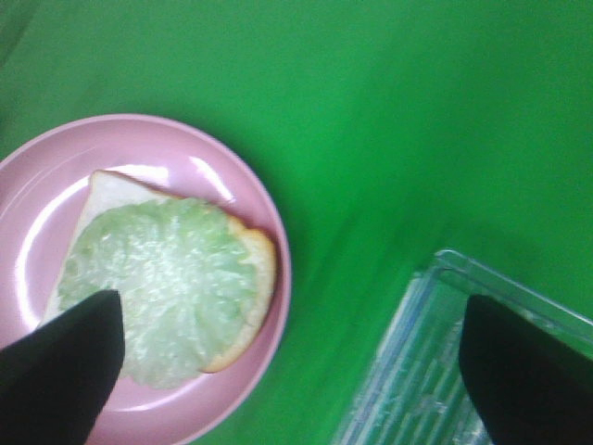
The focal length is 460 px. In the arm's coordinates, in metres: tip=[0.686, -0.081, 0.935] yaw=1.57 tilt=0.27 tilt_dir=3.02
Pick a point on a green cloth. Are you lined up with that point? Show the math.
Green cloth: at (410, 129)
Spot straight below the gripper: (281, 231)
Gap right in the picture ~ 0.095 m
Gap up in the picture ~ 0.067 m
Picture right, in the arm's axes = (cos(yaw), sin(yaw)) = (cos(1.57), sin(1.57)) = (0.001, 1.000)
Picture up, in the arm's axes = (-sin(yaw), cos(yaw)) = (-1.000, 0.001)
Move = gap right * picture right + gap up * picture up = 0.095 * (0.001, 1.000) + 0.067 * (-1.000, 0.001) = (-0.067, 0.095) m
Target = tip + move = (0.686, -0.081) + (-0.067, 0.095) = (0.619, 0.014) m
Distance to move = sqrt((-0.067)**2 + 0.095**2) = 0.116 m
Lined up (within 0.02 m)? 0.116 >= 0.02, so no
